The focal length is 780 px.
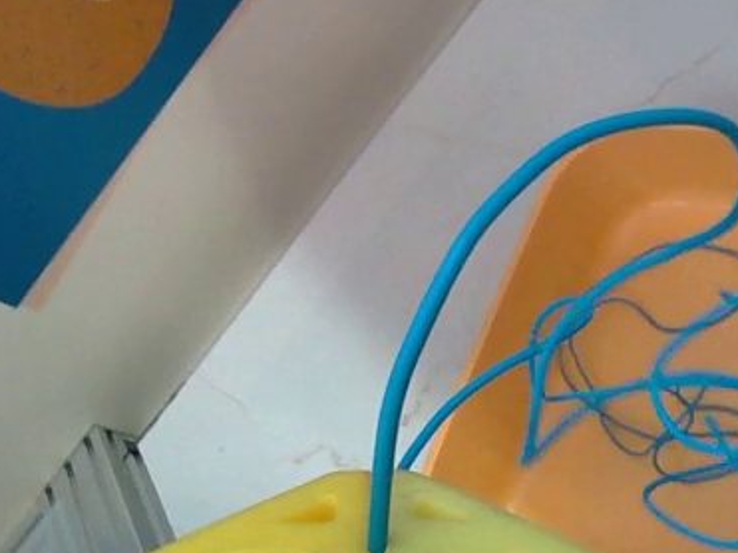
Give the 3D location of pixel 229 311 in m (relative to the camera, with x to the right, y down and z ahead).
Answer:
(-0.124, 0.030, 0.701)

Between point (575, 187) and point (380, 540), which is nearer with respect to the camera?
point (380, 540)

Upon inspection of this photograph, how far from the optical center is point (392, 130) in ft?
1.982

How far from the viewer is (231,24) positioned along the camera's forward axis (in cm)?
57.7

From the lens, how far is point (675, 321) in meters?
0.399

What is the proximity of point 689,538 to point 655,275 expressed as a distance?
0.132 m

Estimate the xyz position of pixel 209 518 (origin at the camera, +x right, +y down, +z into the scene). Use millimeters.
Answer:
(-113, 171, 564)

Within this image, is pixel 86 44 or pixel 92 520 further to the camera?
pixel 92 520

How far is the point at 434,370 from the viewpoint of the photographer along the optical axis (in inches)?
19.23

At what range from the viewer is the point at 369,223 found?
0.579 m

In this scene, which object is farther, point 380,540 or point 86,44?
point 86,44

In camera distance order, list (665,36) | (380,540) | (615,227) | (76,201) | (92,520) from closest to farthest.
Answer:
(380,540) → (615,227) → (665,36) → (76,201) → (92,520)

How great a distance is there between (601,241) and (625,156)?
0.054 m

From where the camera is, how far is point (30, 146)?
0.547 metres

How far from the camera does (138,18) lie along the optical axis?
54.1cm

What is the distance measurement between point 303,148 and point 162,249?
0.477 feet

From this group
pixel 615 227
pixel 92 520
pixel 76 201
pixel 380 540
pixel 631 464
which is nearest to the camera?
pixel 380 540

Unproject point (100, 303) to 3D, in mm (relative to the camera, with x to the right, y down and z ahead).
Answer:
(-219, 21, 639)

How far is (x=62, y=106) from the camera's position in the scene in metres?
0.544

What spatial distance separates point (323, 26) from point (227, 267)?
0.728 feet

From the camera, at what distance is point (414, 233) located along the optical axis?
545 mm

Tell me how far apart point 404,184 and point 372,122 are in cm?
13.3

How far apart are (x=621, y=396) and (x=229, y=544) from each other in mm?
358
